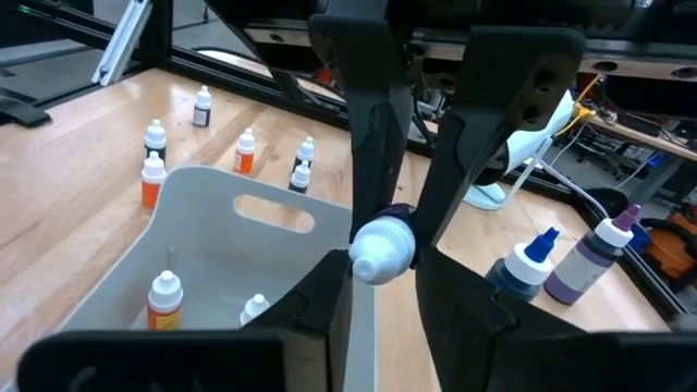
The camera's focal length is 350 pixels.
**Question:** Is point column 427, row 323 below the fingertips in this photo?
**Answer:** yes

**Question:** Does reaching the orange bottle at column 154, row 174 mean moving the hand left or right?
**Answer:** left

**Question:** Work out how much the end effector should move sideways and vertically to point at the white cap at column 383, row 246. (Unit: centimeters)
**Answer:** left by 0.2, then up by 1.0

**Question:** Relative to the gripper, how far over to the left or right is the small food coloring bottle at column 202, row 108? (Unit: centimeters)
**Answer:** left by 18.9

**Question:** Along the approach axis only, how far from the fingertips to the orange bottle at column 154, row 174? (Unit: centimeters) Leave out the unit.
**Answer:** 17.9

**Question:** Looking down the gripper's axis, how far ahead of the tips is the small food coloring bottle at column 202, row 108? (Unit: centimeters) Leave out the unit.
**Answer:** 33.6

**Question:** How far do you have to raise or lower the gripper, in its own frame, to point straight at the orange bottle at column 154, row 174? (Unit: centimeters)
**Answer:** down by 2.8

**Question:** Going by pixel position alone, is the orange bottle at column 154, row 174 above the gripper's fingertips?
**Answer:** yes

